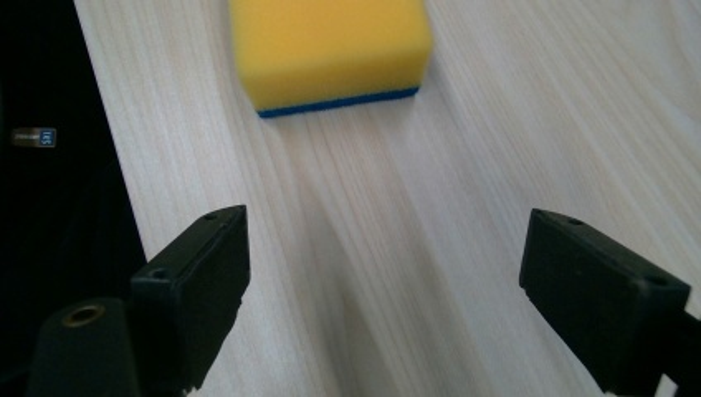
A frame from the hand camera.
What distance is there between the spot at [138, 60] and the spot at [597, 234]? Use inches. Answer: ~7.2 inches
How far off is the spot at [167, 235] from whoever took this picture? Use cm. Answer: Around 14.3 centimeters.
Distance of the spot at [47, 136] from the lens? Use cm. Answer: About 25.0 centimeters.
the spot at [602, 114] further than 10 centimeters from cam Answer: yes
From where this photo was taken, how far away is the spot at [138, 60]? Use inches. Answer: Approximately 6.3 inches.
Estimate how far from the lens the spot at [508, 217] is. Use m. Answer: The camera is 0.145 meters from the spot at [508, 217].
